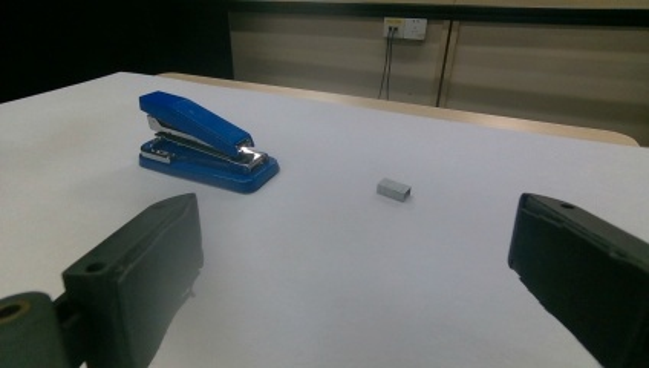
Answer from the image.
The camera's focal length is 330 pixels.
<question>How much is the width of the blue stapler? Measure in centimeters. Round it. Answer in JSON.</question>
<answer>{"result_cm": 6}</answer>
